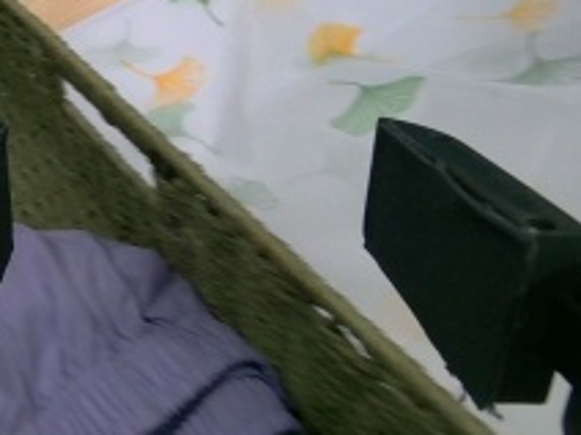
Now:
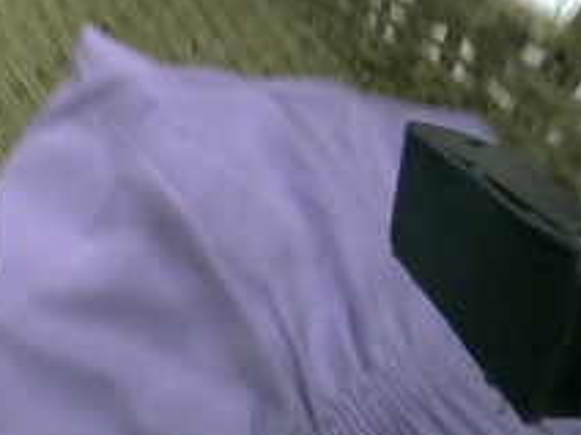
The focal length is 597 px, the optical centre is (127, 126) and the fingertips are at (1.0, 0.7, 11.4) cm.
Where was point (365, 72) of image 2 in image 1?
[124, 231]
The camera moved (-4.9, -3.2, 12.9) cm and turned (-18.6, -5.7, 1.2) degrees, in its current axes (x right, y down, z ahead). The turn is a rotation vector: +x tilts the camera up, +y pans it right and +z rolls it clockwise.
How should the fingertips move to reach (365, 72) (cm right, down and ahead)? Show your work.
Match in image 1: (124, 231)
Lens distortion: small
With the camera's turn undone = (124, 231) rotated by (18.6, 5.7, -1.2) degrees = (184, 35)
Parallax in x = 184 - 365 = -181 px
Pixels from centre = 184 - 127 = 57 px
Depth = (focal length · move right - pixels from centre · move ahead) / parallax = (597 · (-4.9) - 57 · 12.9) / (-181) = (-2925.3 - 735.3) / (-181) = -3660.6 / (-181) = 20.2 cm
Right of the camera = (x - centre x) · depth / focal length = (365 - 127) · 20.2 / 597 = 8.1 cm
Down from the camera = (y - centre y) · depth / focal length = (72 - 126) · 20.2 / 597 = -1.8 cm
Offset = (right, down, depth) - fingertips = (8.1, -1.8, 20.2) - (1.0, 0.7, 11.4) = (7.1, -2.5, 8.8) cm
If I closed now, would that point be between the fingertips? no
